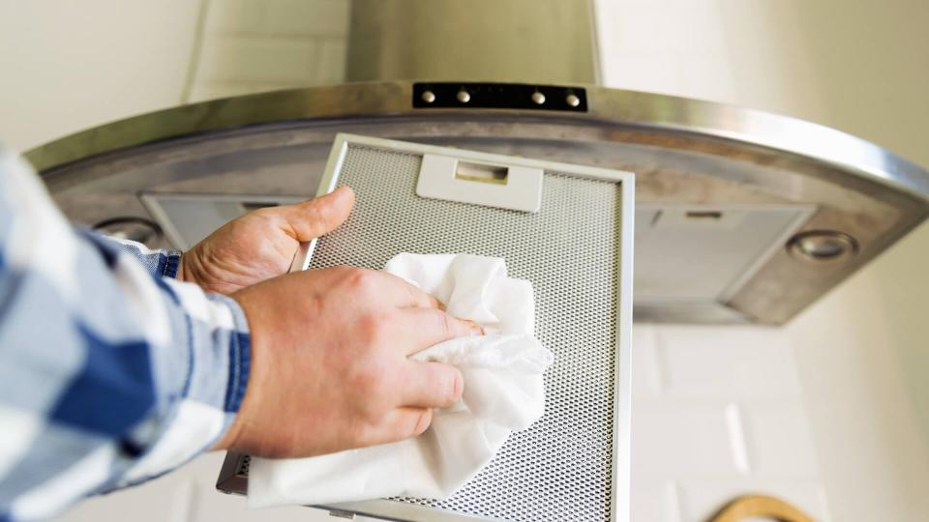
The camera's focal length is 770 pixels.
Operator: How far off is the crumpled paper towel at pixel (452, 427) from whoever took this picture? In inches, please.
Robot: It's roughly 20.7 inches from the lens.
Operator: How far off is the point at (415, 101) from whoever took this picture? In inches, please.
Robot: It's roughly 29.2 inches from the lens.
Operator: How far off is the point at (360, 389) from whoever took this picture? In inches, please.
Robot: It's roughly 19.2 inches from the lens.
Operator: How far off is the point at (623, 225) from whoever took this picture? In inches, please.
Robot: It's roughly 25.2 inches from the lens.
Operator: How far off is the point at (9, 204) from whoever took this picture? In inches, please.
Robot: It's roughly 13.8 inches from the lens.
